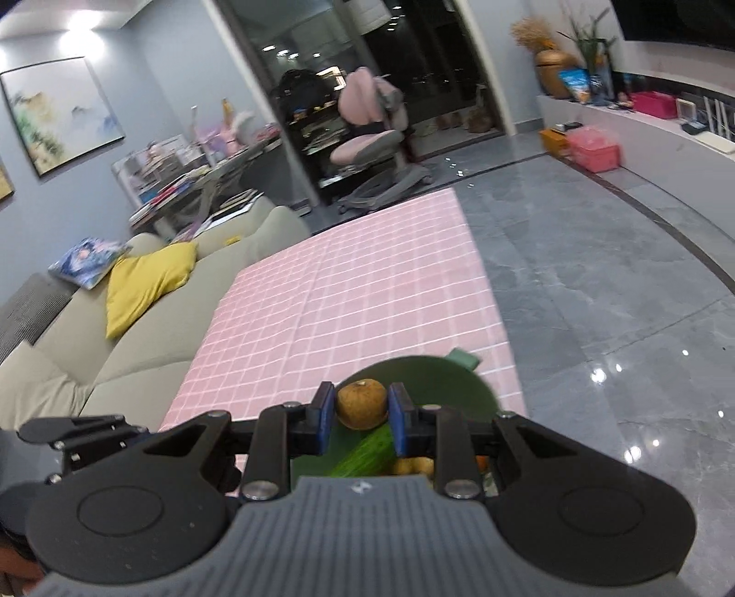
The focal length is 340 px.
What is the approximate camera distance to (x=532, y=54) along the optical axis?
6.091ft

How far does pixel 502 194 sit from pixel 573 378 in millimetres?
1195

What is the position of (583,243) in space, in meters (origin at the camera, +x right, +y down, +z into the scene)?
(0.810, -0.246, 1.071)

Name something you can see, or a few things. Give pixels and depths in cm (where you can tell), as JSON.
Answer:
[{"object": "pink chair", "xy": [358, 149], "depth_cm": 189.2}, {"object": "bowl", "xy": [441, 381], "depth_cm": 32.5}, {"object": "small brown fruit", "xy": [362, 404]}, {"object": "yellow cushion", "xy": [147, 283], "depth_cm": 118.5}, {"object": "beige sofa", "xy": [92, 349], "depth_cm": 103.1}, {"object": "cucumber", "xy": [365, 455], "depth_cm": 28.3}]

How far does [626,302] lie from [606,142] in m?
1.126

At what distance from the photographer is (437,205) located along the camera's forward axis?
0.797 meters

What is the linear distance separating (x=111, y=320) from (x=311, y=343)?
1083mm

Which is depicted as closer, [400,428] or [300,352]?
[400,428]

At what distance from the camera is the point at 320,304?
2.152ft

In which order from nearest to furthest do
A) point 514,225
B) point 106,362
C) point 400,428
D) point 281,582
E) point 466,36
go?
point 281,582
point 400,428
point 106,362
point 514,225
point 466,36

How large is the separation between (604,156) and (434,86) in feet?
8.459

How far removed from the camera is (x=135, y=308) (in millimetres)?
1137

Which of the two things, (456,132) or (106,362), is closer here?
(106,362)

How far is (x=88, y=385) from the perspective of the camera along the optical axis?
34.26 inches

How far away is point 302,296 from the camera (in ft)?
2.323

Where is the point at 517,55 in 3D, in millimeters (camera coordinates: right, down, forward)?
(1189, -1984, 1937)

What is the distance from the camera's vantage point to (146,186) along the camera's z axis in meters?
1.778

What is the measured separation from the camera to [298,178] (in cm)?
264.1
